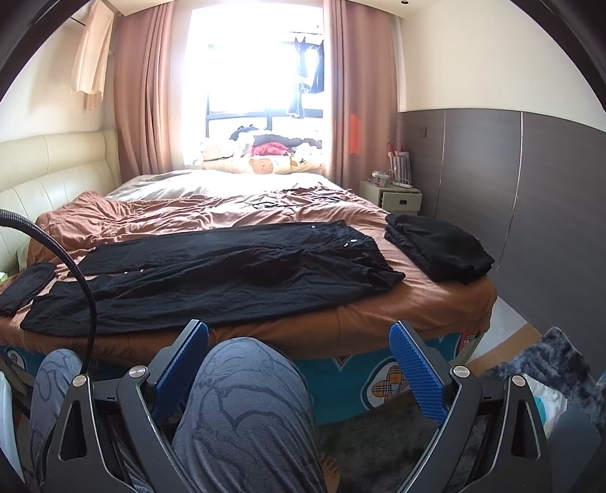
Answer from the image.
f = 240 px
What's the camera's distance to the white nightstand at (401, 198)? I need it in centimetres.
175.9 centimetres.
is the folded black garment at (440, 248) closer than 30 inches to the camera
Yes
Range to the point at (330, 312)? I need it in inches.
17.0 inches or so.
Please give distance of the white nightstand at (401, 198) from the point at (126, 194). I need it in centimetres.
The distance is about 196.0 centimetres.
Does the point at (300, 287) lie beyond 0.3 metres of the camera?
Yes
